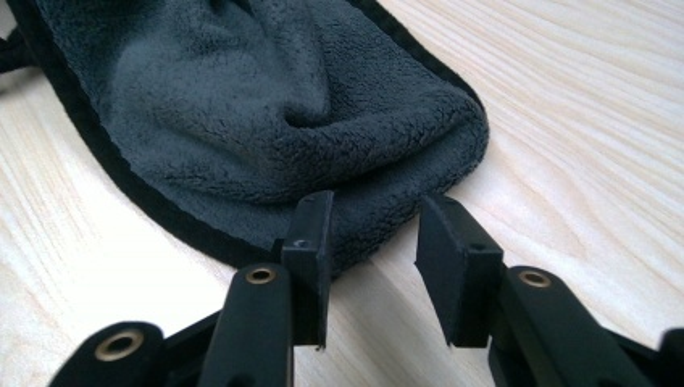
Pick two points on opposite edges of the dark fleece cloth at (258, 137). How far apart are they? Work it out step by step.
Physical span ≈ 15.7 cm
Opposite edges: (83, 137), (486, 137)
Span in the image = 486 - 83 = 403 px
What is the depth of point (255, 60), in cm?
13.6
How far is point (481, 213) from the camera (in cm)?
13.8
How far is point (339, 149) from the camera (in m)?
0.100
